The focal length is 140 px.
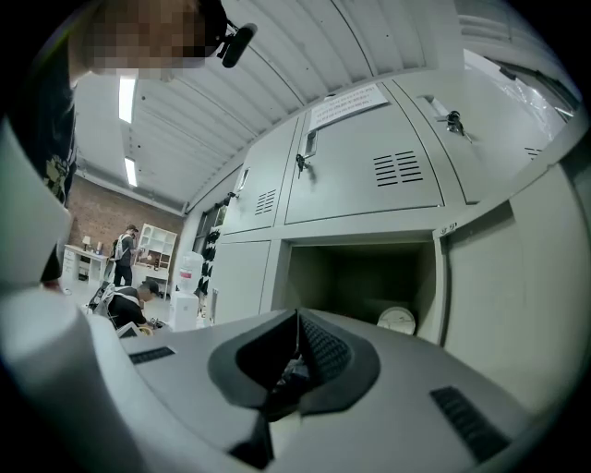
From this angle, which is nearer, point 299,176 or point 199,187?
point 299,176

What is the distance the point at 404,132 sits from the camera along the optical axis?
0.171 metres

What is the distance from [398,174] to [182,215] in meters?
5.184

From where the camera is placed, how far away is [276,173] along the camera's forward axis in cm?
35.7

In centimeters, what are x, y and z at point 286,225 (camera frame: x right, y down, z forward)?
(-2.1, -2.5, 27.3)

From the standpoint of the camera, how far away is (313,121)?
33.5 cm

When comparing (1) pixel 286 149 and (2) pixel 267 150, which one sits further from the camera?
(2) pixel 267 150

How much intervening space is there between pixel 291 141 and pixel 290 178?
0.522ft

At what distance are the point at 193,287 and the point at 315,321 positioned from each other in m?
1.952

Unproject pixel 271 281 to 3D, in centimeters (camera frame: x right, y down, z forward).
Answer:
(-4.8, 8.0, 25.4)

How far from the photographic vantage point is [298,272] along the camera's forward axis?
0.314 metres

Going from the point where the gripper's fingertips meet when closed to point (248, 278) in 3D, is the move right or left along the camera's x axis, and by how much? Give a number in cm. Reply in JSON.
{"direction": "left", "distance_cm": 10.2}

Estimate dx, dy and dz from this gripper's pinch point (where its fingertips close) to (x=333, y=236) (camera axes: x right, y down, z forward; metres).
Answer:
(0.063, -0.056, 0.105)

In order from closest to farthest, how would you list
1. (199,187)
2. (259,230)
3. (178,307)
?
1. (259,230)
2. (178,307)
3. (199,187)

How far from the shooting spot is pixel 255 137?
1584mm

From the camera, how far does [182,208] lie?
3.635 meters

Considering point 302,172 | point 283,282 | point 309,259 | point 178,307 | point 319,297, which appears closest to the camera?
point 283,282

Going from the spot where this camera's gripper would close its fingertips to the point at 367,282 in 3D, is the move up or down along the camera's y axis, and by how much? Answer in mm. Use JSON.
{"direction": "down", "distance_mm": 114}

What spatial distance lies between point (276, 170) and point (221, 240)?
0.297m

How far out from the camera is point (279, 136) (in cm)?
43.3

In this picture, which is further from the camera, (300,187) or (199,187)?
(199,187)

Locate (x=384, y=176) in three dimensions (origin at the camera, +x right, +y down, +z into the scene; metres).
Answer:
(0.132, -0.093, 0.180)

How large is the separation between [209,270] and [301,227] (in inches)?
106.73

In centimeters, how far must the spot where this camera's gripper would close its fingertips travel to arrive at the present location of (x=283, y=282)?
15.9

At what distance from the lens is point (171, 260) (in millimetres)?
3330

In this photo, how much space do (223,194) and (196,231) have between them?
5.164 feet

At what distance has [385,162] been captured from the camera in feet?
0.604
